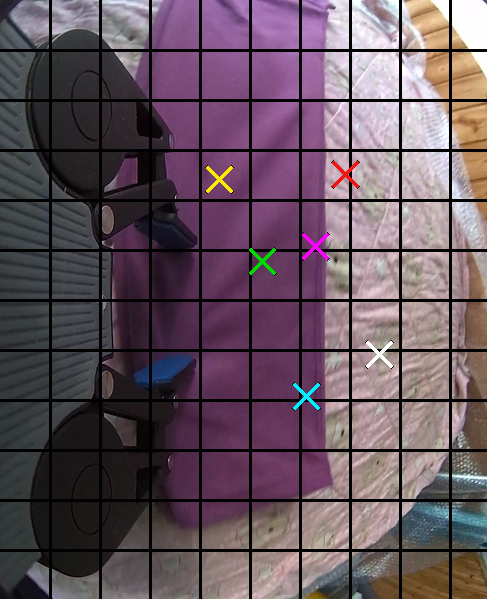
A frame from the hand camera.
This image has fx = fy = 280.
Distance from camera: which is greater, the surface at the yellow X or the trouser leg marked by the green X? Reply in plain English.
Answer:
Given the surface at the yellow X and the trouser leg marked by the green X, the farther one from the lens is the trouser leg marked by the green X.
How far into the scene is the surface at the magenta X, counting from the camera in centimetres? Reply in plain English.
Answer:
The distance from the camera to the surface at the magenta X is 20.6 centimeters.
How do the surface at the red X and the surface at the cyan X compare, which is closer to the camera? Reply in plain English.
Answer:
Between the surface at the red X and the surface at the cyan X, the one that comes first in depth is the surface at the cyan X.
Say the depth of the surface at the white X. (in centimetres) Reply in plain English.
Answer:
By my estimate, the surface at the white X is 29.2 centimeters from the camera.
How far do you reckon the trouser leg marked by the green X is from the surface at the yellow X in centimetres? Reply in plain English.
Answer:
Measured in 3D, the distance from the trouser leg marked by the green X to the surface at the yellow X is 6.1 centimeters.
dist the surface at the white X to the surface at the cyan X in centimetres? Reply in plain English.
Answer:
distance from the surface at the white X to the surface at the cyan X is roughly 14.5 centimeters
